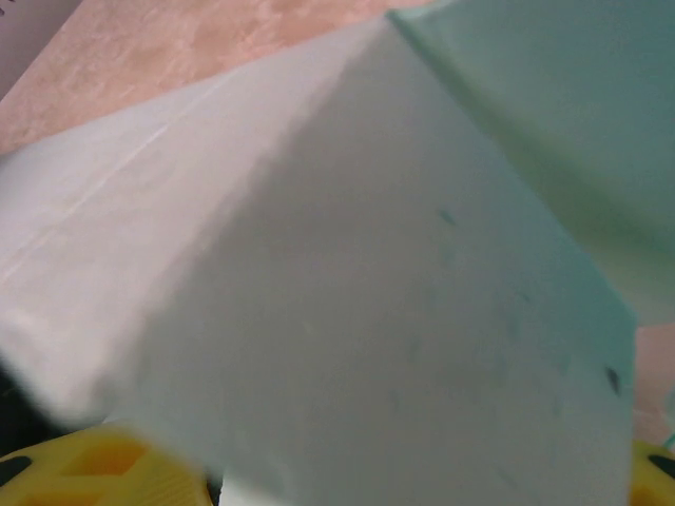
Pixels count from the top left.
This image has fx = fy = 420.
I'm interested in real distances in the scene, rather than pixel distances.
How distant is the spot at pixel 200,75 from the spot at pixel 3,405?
0.259 m
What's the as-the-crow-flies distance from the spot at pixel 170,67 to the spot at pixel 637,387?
0.363 m
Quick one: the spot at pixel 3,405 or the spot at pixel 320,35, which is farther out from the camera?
the spot at pixel 320,35
